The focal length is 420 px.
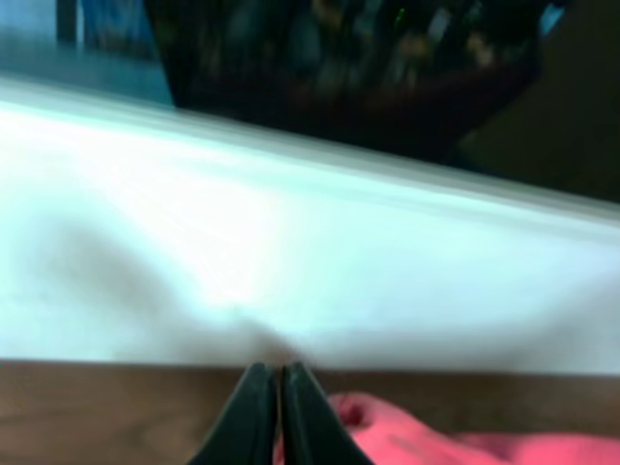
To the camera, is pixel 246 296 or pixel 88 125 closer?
pixel 88 125

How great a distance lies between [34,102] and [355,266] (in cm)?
37.8

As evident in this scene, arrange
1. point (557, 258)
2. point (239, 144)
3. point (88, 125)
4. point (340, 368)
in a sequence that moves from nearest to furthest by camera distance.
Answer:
point (88, 125)
point (239, 144)
point (557, 258)
point (340, 368)

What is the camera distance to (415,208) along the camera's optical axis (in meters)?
0.48

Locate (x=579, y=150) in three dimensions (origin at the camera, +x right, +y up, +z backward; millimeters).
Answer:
(509, 155, -830)

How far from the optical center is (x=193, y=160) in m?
0.38

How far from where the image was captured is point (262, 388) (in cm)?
7.8

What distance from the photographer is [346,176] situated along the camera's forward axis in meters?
0.43

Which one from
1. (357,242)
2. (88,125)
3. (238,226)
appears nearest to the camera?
(88,125)

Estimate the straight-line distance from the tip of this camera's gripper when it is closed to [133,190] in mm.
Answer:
339

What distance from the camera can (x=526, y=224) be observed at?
546 millimetres

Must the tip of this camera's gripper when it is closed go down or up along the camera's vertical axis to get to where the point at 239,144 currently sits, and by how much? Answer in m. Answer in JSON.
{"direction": "up", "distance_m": 0.117}

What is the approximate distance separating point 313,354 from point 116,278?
328 millimetres

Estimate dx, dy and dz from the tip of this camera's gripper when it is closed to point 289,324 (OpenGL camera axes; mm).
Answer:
(-21, -95, -492)

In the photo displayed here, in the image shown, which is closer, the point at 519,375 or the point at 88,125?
the point at 88,125

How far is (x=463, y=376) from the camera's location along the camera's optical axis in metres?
0.81

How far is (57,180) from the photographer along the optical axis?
1.180 ft

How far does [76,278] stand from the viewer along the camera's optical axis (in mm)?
446

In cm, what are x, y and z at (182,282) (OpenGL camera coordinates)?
(-15.0, -5.9, -48.4)

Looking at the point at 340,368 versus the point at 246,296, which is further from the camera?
the point at 340,368

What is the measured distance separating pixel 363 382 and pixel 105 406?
15.80 inches

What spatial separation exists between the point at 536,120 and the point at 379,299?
19.07 inches

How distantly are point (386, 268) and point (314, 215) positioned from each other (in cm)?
14.4

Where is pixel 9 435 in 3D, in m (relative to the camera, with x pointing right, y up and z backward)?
(-0.355, -0.241, -0.465)

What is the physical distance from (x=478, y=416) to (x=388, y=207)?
0.49 metres

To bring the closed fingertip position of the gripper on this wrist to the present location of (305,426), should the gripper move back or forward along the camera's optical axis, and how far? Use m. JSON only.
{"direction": "back", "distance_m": 0.031}

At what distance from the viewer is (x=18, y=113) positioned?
1.032 feet
